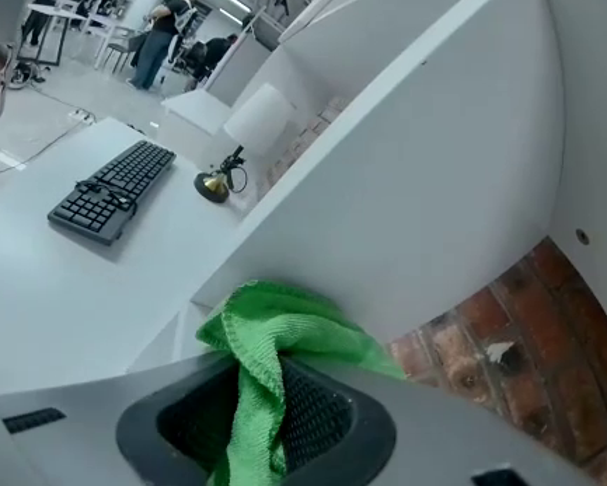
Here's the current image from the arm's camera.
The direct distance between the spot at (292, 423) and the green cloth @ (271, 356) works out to 1.4 inches.
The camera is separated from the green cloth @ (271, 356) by 3.6 inches.
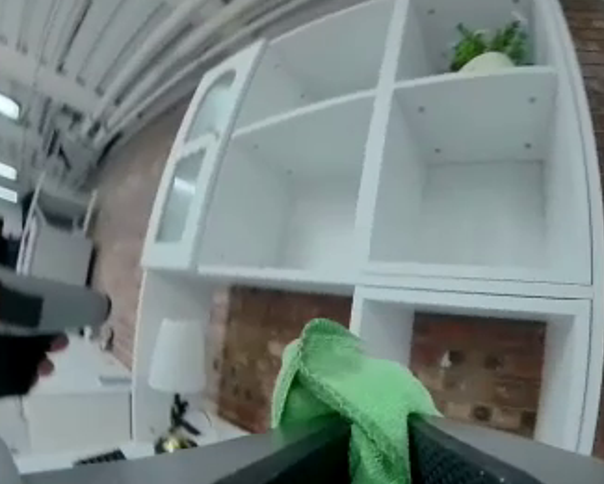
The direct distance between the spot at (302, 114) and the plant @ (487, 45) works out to 14.6 inches.
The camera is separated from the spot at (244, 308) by 37.7 inches.
